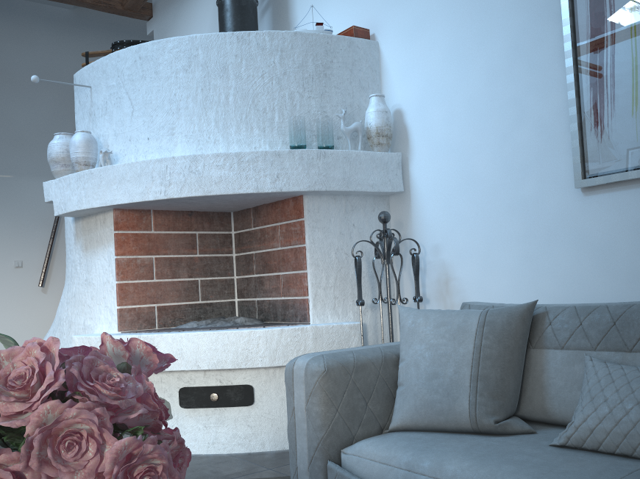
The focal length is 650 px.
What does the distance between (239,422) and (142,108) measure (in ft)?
6.05

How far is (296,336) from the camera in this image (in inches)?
134

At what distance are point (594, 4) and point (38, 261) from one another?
246 inches

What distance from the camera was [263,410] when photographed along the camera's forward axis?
3.48 m

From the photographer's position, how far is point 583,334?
214 cm

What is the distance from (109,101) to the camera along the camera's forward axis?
390 cm

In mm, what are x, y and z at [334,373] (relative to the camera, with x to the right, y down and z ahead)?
(51, 474, 2295)

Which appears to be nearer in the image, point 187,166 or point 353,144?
point 187,166

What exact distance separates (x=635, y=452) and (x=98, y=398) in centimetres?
164

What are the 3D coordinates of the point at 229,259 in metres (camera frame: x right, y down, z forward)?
(-0.58, 0.13, 4.17)

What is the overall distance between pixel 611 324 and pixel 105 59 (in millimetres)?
3171

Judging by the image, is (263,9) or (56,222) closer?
(263,9)

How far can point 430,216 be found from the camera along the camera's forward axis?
3591 millimetres

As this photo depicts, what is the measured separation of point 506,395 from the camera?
7.06 ft

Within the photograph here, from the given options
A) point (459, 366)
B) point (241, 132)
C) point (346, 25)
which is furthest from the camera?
point (346, 25)

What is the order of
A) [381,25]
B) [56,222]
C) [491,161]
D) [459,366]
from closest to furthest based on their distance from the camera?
[459,366] → [491,161] → [381,25] → [56,222]

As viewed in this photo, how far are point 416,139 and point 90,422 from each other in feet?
10.9

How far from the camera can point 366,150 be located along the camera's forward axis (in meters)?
3.81

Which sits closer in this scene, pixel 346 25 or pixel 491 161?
pixel 491 161

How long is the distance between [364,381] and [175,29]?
4420 millimetres

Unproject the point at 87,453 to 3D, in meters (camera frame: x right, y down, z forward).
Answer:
(-0.19, 0.17, 0.52)

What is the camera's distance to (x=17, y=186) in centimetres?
713

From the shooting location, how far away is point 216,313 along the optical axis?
4.08 m
